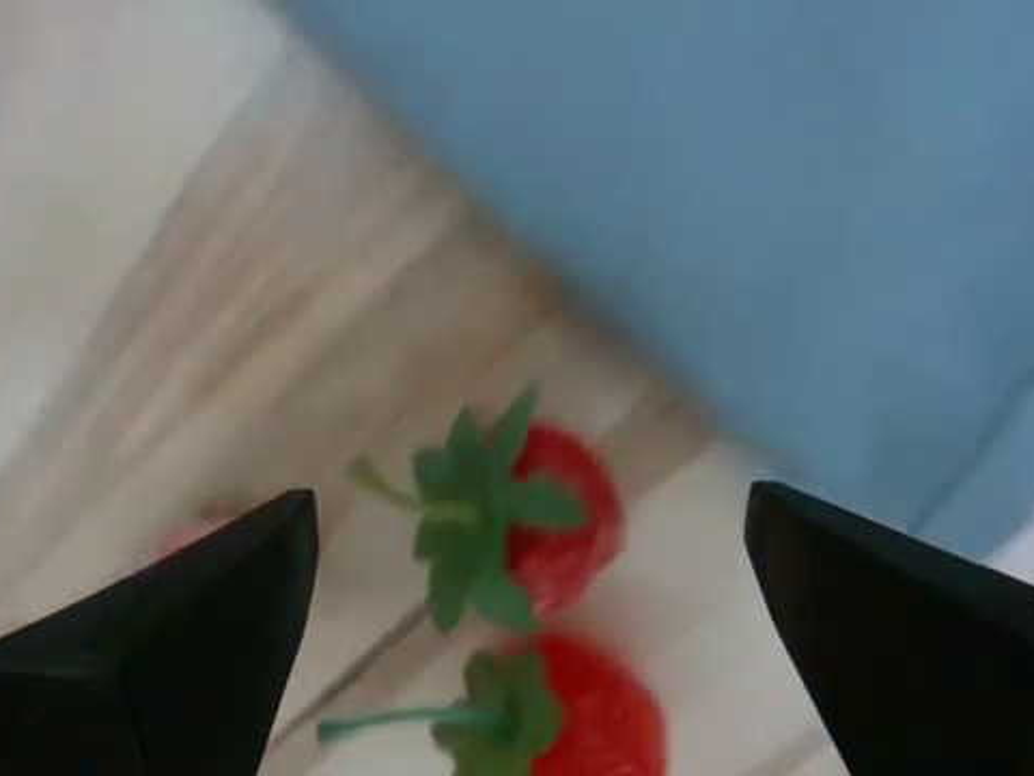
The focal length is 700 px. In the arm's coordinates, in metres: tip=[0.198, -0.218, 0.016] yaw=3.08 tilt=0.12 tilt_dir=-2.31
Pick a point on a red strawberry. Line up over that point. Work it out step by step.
Red strawberry: at (518, 507)
Where the gripper would land: (515, 475)
Error right in the picture ~ 0.000 m
Error up in the picture ~ -0.006 m
Picture right, in the arm's axes = (cos(yaw), sin(yaw)) = (cos(3.08), sin(3.08)) = (-0.998, 0.062)
Picture up, in the arm's axes = (-sin(yaw), cos(yaw)) = (-0.062, -0.998)
Move = error right * picture right + error up * picture up = 0.000 * (-0.998, 0.062) + (-0.006) * (-0.062, -0.998) = (0.000, 0.006) m
Goal = tip + move = (0.198, -0.218) + (0.000, 0.006) = (0.198, -0.212) m
Distance to move = sqrt(0.000**2 + 0.006**2) = 0.006 m
Lined up before moving (within 0.02 m)? 0.006 < 0.02, so yes
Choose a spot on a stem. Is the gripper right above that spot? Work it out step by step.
Stem: at (455, 714)
Where the gripper would land: (515, 475)
Error right in the picture ~ -0.011 m
Error up in the picture ~ -0.055 m
Picture right, in the arm's axes = (cos(yaw), sin(yaw)) = (cos(3.08), sin(3.08)) = (-0.998, 0.062)
Picture up, in the arm's axes = (-sin(yaw), cos(yaw)) = (-0.062, -0.998)
Move = error right * picture right + error up * picture up = -0.011 * (-0.998, 0.062) + (-0.055) * (-0.062, -0.998) = (0.014, 0.054) m
Goal = tip + move = (0.198, -0.218) + (0.014, 0.054) = (0.212, -0.164) m
Distance to move = sqrt(0.014**2 + 0.054**2) = 0.056 m
Lined up (within 0.02 m)? 0.056 >= 0.02, so no
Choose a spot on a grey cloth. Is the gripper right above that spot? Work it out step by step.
Grey cloth: at (826, 182)
Where the gripper would land: (515, 475)
Error right in the picture ~ 0.049 m
Error up in the picture ~ 0.051 m
Picture right, in the arm's axes = (cos(yaw), sin(yaw)) = (cos(3.08), sin(3.08)) = (-0.998, 0.062)
Picture up, in the arm's axes = (-sin(yaw), cos(yaw)) = (-0.062, -0.998)
Move = error right * picture right + error up * picture up = 0.049 * (-0.998, 0.062) + 0.051 * (-0.062, -0.998) = (-0.052, -0.048) m
Goal = tip + move = (0.198, -0.218) + (-0.052, -0.048) = (0.146, -0.266) m
Distance to move = sqrt((-0.052)**2 + (-0.048)**2) = 0.071 m
Lined up (within 0.02 m)? 0.071 >= 0.02, so no
